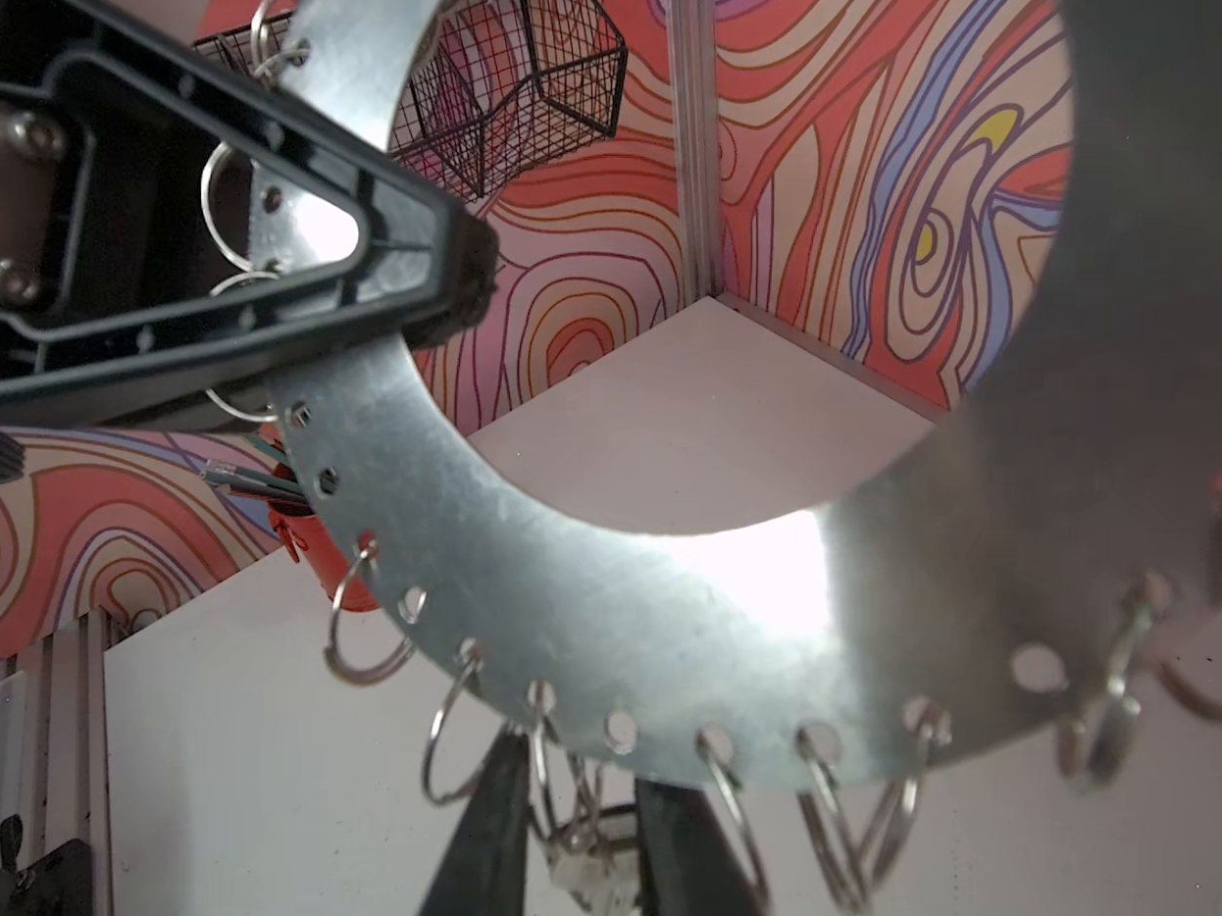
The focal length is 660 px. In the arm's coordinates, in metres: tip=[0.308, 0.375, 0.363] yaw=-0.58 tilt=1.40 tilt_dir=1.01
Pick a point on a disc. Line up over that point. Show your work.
Disc: pixel (586, 592)
Where the gripper would land: (582, 770)
Gap right in the image: about 0.004 m
Gap up in the image: about 0.008 m
Image right, in the arm's axes = (cos(yaw), sin(yaw)) = (cos(-0.58), sin(-0.58)) = (0.836, -0.548)
Image up, in the arm's axes = (-sin(yaw), cos(yaw)) = (0.548, 0.836)
Move = gap right * image right + gap up * image up = 0.004 * (0.836, -0.548) + 0.008 * (0.548, 0.836) = (0.008, 0.004) m
Target = tip + move = (0.308, 0.375) + (0.008, 0.004) = (0.316, 0.379) m
Length of the move = sqrt(0.008^2 + 0.004^2) = 0.009 m
Lined up before moving (within 0.02 m)? 0.009 < 0.02, so yes
